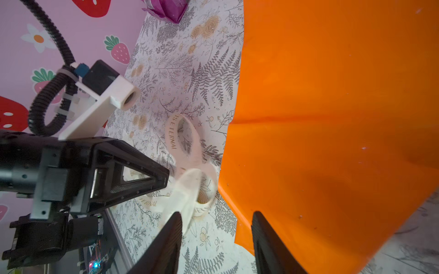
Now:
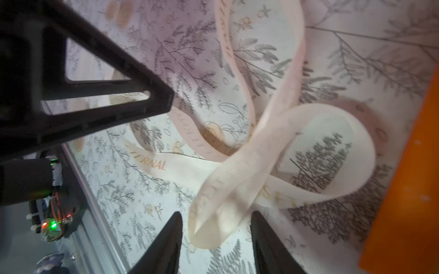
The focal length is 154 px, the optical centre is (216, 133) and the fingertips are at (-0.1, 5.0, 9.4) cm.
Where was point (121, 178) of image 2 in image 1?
[139, 222]
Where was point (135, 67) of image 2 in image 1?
[146, 168]
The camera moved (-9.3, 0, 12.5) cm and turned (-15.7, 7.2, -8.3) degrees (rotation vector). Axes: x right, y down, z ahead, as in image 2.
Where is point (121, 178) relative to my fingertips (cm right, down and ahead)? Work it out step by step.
Same point in image 1: (139, 222)
Lens distortion: small, but non-square pixels can throw off triangulation
Depth by eye ≈ 20.1 cm
Right of the camera ≈ -12.4 cm
Down from the camera ≈ 5.6 cm
From the fingertips = (right, down, depth) - fingertips = (-12.4, 5.6, 20.1) - (-0.1, 5.0, 9.4) = (-12.3, 0.6, 10.7) cm
Between the fingers? no
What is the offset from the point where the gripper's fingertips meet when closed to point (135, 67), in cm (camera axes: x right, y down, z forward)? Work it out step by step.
Same point in image 1: (146, 168)
Lens distortion: small, but non-square pixels can throw off triangulation
Depth by eye ≈ 8.0 cm
Right of the camera ≈ -4.2 cm
Down from the camera ≈ -3.2 cm
From the fingertips = (right, down, depth) - fingertips = (-4.2, -3.2, 8.0) - (-0.1, 5.0, 9.4) = (-4.1, -8.2, -1.4) cm
Between the fingers? no
